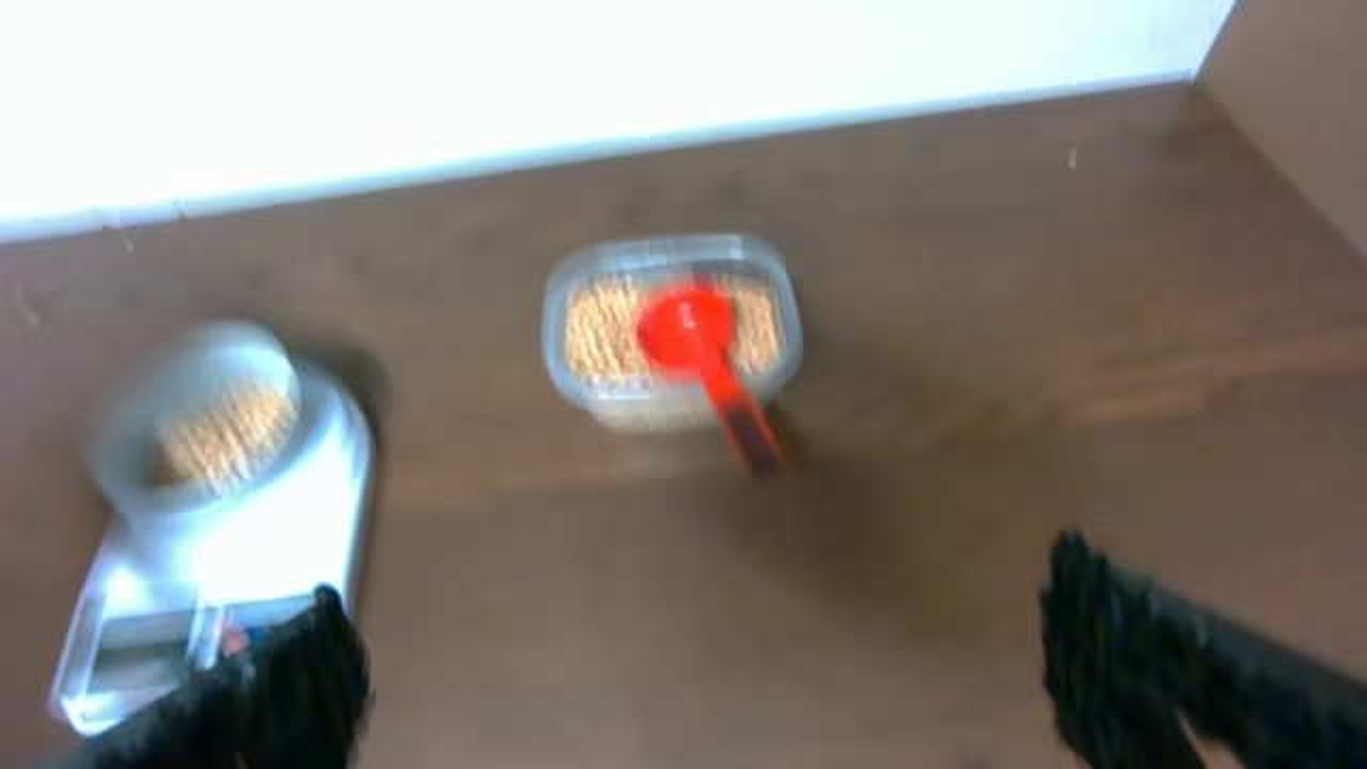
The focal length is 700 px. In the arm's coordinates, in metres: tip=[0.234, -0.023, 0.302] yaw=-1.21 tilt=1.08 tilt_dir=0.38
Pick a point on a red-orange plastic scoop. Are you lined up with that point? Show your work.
Red-orange plastic scoop: at (686, 327)
Where the gripper would land if it went straight down: below the image
Gap right in the image: about -0.007 m
Gap up in the image: about 0.273 m
Image right, in the arm's axes = (cos(yaw), sin(yaw)) = (cos(-1.21), sin(-1.21)) = (0.353, -0.936)
Image up, in the arm's axes = (-sin(yaw), cos(yaw)) = (0.936, 0.353)
Move = gap right * image right + gap up * image up = -0.007 * (0.353, -0.936) + 0.273 * (0.936, 0.353) = (0.253, 0.103) m
Target = tip + move = (0.234, -0.023) + (0.253, 0.103) = (0.487, 0.080) m
Distance to move = sqrt(0.253^2 + 0.103^2) = 0.273 m
Lined up (within 0.02 m)? 0.273 >= 0.02, so no
